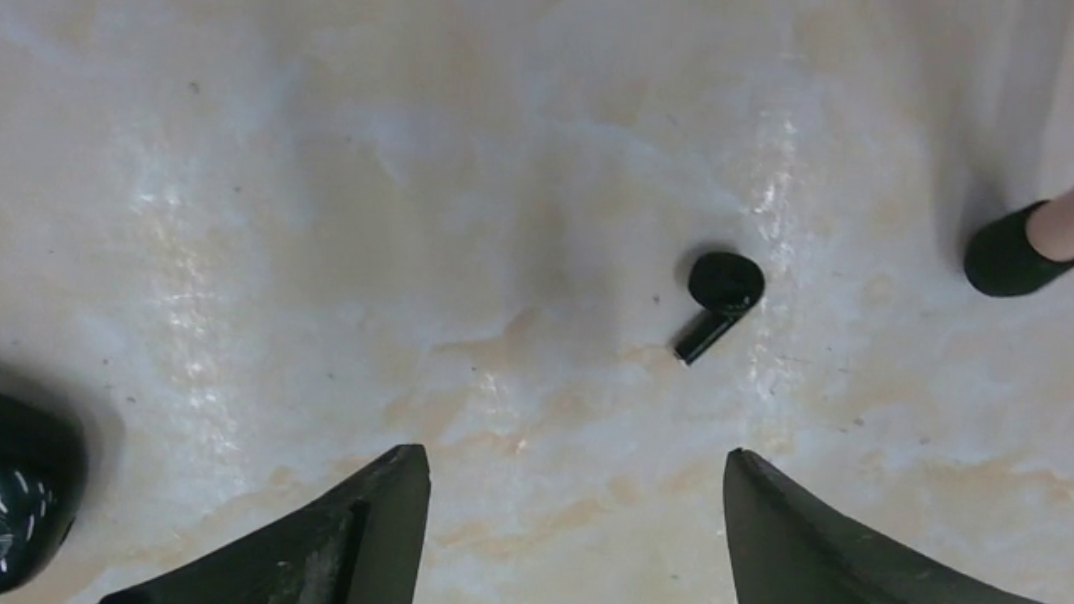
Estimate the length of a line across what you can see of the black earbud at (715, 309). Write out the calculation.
Physical size: about 1.6 cm
Opposite edges: (687, 281), (732, 325)
Apparent size = sqrt((732 - 687)^2 + (325 - 281)^2) = 63 px
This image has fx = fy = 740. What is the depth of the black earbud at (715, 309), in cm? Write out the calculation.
Distance = focal length * physical size / apparent size = 740 * 1.6 / 63 = 18.8 cm
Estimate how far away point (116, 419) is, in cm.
18.9
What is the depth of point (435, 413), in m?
0.195
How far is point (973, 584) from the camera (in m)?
0.082
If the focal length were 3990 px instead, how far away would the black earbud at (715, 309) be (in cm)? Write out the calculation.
Distance = focal length * physical size / apparent size = 3990 * 1.6 / 63 = 101.3 cm
